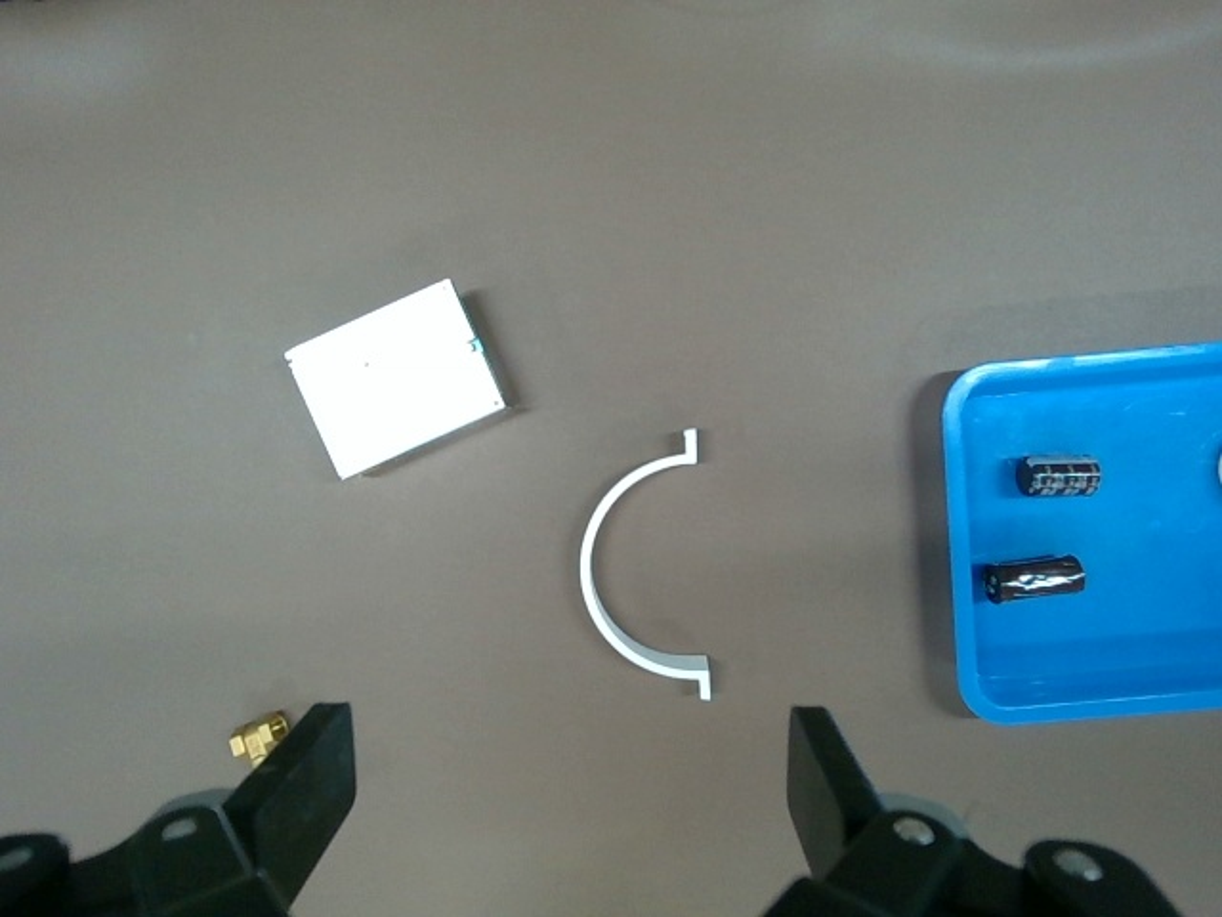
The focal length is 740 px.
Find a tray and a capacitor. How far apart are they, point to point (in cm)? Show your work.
Tray: at (1131, 644), depth ≈ 56.0 cm
Capacitor: at (1012, 581), depth ≈ 53.2 cm
Difference in the image plane ≈ 11.9 cm
Depth difference = 56.0 - 53.2 = 2.8 cm
Straight-line distance = sqrt(difference in the image plane^2 + depth difference^2) = sqrt(11.9^2 + 2.8^2) = 12.2 cm
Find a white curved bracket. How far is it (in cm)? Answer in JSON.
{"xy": [663, 663], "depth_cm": 54.9}
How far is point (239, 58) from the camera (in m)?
0.547
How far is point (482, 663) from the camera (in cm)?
57.1
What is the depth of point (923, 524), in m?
0.560
